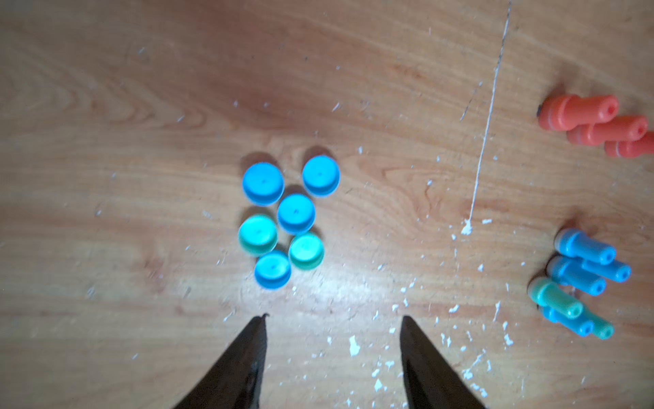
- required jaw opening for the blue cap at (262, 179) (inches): 1.0
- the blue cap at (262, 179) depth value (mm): 152
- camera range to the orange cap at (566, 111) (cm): 17.8
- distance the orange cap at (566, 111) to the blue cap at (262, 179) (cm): 23.6
